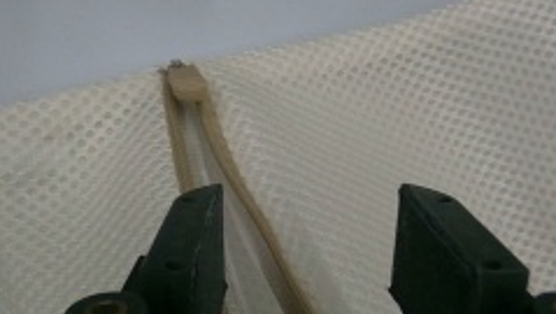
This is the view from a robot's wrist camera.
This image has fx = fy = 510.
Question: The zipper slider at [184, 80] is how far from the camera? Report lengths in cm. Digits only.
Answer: 17.6

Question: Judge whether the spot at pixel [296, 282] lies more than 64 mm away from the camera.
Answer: yes

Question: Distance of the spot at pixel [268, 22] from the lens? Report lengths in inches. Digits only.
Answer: 7.8

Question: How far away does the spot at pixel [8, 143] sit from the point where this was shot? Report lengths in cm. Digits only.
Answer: 16.3

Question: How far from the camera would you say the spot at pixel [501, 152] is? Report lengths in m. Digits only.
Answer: 0.186

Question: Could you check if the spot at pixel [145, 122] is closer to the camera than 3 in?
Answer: no

